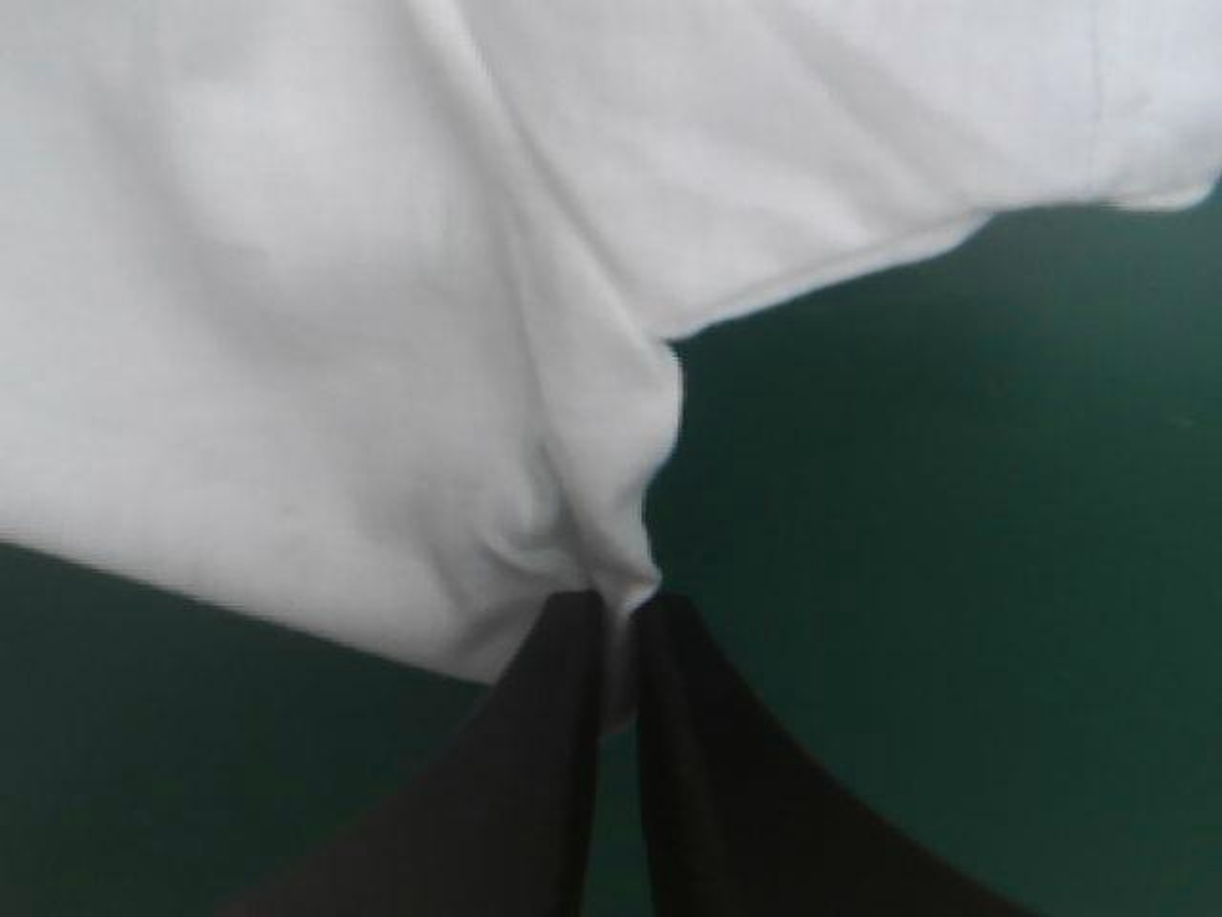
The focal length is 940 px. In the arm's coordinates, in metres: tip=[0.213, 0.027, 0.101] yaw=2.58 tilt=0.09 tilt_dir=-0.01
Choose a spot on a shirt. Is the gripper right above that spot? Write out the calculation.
Shirt: at (285, 287)
Where the gripper would land: (629, 559)
Gap right in the image: about -0.047 m
Gap up in the image: about 0.043 m
Image right, in the arm's axes = (cos(yaw), sin(yaw)) = (cos(2.58), sin(2.58)) = (-0.846, 0.533)
Image up, in the arm's axes = (-sin(yaw), cos(yaw)) = (-0.533, -0.846)
Move = gap right * image right + gap up * image up = -0.047 * (-0.846, 0.533) + 0.043 * (-0.533, -0.846) = (0.017, -0.061) m
Target = tip + move = (0.213, 0.027) + (0.017, -0.061) = (0.230, -0.034) m
Distance to move = sqrt(0.017^2 + (-0.061)^2) = 0.063 m
Lined up (within 0.02 m)? 0.063 >= 0.02, so no
